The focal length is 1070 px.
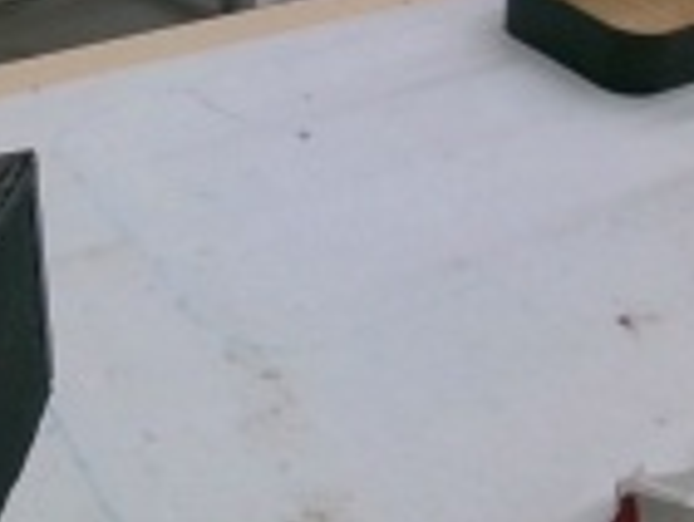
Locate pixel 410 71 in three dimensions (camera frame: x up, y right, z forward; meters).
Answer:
(0.087, 0.029, 0.485)

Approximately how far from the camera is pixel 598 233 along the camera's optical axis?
382 mm

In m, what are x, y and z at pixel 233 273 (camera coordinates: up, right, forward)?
(-0.004, -0.037, 0.351)

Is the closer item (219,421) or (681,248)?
(219,421)

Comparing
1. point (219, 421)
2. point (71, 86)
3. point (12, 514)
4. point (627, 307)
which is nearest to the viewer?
point (12, 514)

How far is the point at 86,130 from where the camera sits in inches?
16.76

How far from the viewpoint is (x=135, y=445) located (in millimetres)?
285

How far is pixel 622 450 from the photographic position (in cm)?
29.6

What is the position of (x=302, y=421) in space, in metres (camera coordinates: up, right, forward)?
(-0.043, -0.012, 0.297)

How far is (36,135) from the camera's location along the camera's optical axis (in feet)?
1.37

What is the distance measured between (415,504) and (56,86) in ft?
0.90

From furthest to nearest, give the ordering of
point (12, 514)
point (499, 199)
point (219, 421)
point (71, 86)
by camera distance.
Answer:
point (71, 86), point (499, 199), point (219, 421), point (12, 514)

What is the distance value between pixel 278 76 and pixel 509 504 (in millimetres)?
255

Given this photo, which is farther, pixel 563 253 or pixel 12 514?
pixel 563 253

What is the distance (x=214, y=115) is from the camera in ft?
1.45

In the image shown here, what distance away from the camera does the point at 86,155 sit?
408 millimetres

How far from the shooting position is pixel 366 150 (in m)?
0.42

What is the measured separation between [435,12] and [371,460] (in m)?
0.32

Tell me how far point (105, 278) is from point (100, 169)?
69mm

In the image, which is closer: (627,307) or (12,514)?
(12,514)

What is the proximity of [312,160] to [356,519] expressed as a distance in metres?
0.18

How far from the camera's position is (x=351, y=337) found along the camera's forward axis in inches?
12.90
